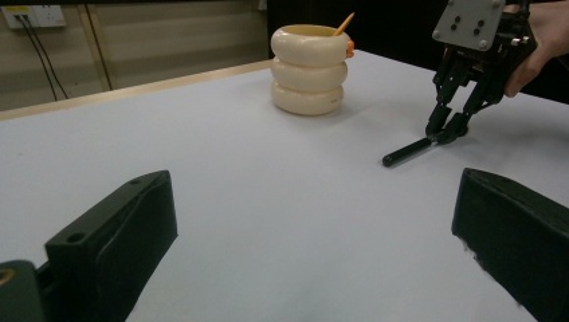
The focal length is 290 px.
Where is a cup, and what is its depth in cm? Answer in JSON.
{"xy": [309, 67], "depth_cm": 35.1}
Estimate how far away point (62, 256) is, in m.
0.054
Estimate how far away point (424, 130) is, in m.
0.370
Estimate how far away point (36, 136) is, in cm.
31.5
